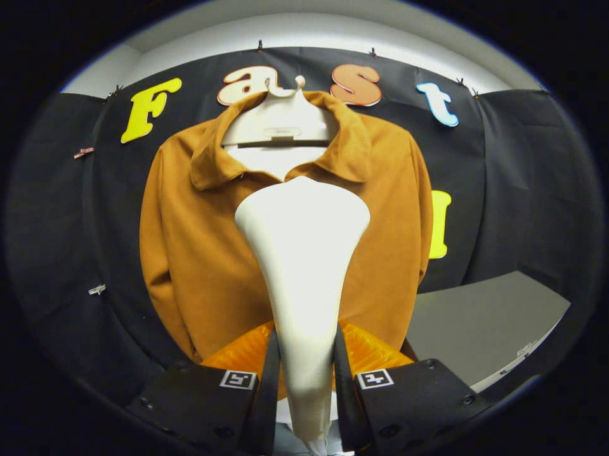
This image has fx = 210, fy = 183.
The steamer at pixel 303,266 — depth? Approximately 11.3 cm.
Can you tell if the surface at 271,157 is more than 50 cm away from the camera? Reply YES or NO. NO.
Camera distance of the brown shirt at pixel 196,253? Approximately 20.5 cm.
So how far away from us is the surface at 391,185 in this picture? Approximately 22.2 cm.
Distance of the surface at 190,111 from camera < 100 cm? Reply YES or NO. YES.
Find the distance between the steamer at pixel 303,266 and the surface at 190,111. Approximately 73.4 cm.
